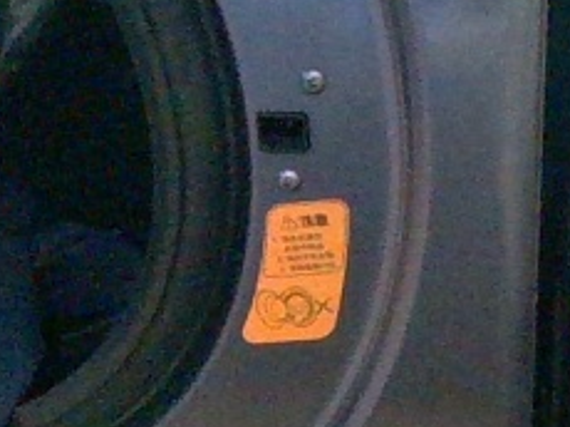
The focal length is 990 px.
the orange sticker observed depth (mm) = 381
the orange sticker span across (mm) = 32
